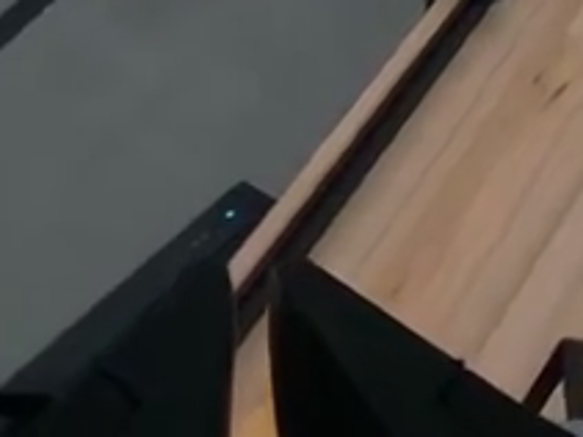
Between pixel <576, 109> and pixel <178, 100>, which is further from where the shot was taken?

pixel <178, 100>

Depth-wise, which is further back, pixel <482, 164> or pixel <410, 366>?

pixel <482, 164>

ok so pixel <473, 100> and pixel <45, 34>, which one is further away from the camera in this shot

pixel <45, 34>

Let me know the depth of pixel <553, 45>.

742 millimetres

